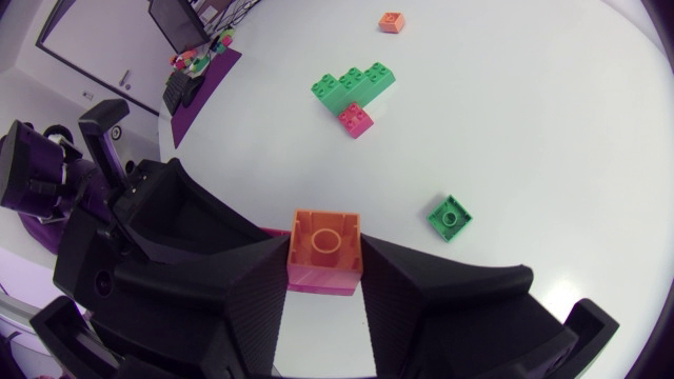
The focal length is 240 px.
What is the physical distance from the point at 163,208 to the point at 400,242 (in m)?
0.21

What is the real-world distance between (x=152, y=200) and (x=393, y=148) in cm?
23.8

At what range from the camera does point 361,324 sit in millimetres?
215

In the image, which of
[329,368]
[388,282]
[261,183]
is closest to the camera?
[388,282]

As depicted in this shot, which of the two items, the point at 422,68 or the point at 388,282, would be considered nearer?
the point at 388,282

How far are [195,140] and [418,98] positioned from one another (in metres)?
0.54

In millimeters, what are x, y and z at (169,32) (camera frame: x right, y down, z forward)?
(-821, -749, 863)

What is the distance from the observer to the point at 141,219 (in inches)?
3.33

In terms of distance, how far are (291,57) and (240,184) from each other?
273 millimetres

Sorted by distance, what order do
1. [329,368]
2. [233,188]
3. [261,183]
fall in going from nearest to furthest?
[329,368] → [261,183] → [233,188]

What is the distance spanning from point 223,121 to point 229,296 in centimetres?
52.6

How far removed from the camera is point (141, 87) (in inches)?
71.50

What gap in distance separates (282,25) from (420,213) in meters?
0.57

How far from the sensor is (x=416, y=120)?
0.26 metres

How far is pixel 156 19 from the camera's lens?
32.83 inches

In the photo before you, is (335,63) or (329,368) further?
(335,63)

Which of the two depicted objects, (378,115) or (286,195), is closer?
(378,115)

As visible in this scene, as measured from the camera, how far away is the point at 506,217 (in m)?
0.18

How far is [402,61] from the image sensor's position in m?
0.30

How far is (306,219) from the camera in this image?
0.11 metres

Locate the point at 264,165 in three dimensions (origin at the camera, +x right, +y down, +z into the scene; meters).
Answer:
(-0.099, -0.018, 0.368)

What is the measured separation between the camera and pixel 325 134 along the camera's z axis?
323 mm

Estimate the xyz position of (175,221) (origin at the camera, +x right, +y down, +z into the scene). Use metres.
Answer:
(-0.080, 0.023, 0.106)
